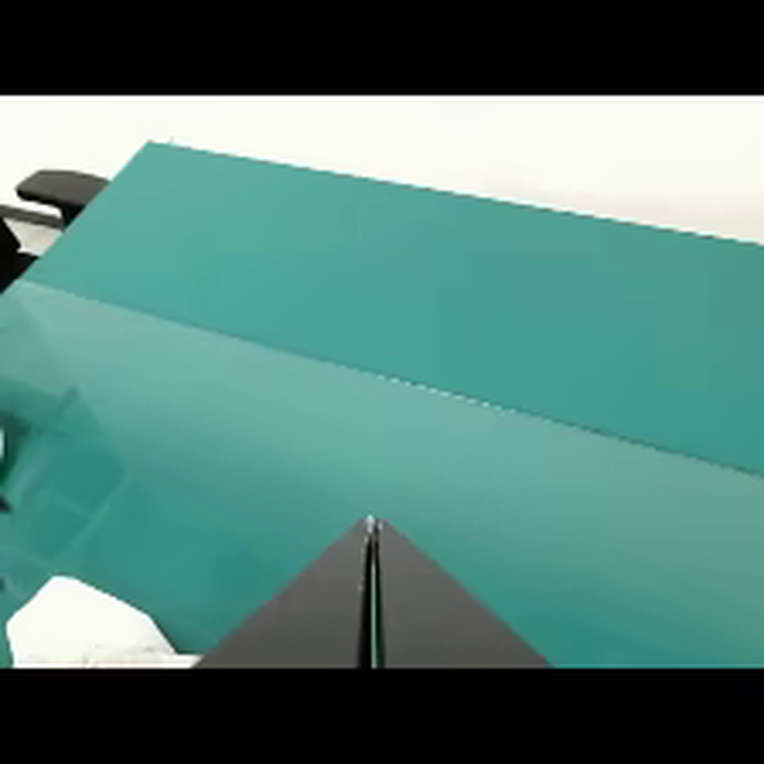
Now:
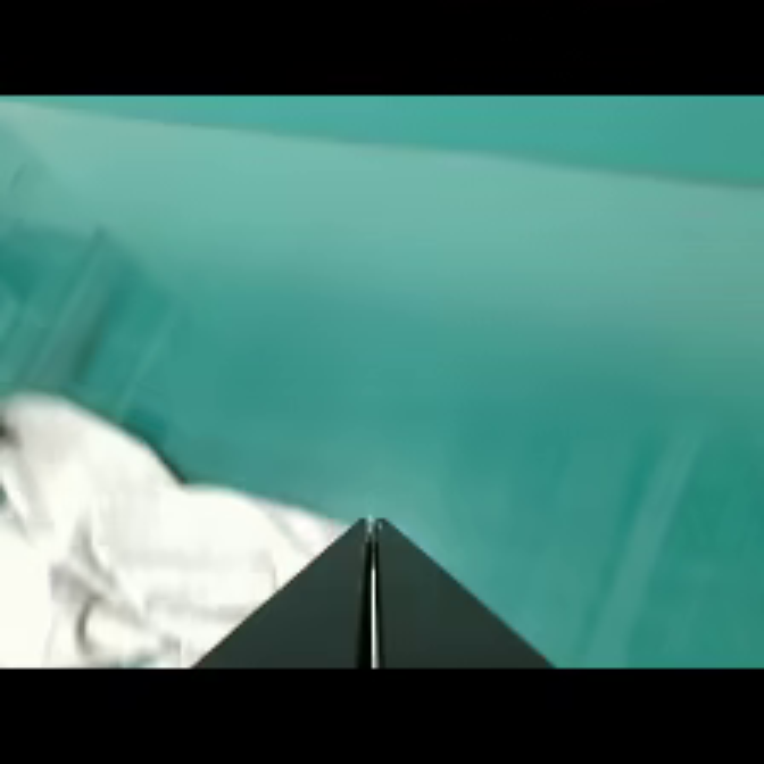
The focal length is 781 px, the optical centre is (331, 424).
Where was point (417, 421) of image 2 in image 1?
hidden
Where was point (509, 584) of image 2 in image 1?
out of view
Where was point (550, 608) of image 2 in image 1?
out of view
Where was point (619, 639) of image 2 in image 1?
out of view
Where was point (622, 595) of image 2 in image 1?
out of view
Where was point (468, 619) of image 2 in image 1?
on the gripper
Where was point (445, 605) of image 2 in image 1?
on the gripper
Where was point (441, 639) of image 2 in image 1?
on the gripper
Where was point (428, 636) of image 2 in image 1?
on the gripper
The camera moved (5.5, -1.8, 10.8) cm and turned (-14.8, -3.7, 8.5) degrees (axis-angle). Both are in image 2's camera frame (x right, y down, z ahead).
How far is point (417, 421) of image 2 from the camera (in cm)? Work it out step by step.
In image 1: hidden, so can't triangulate
Depth by eye: about 61.4 cm
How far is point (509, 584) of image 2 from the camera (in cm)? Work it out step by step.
In image 1: out of view, so can't triangulate
Depth by eye: about 54.5 cm
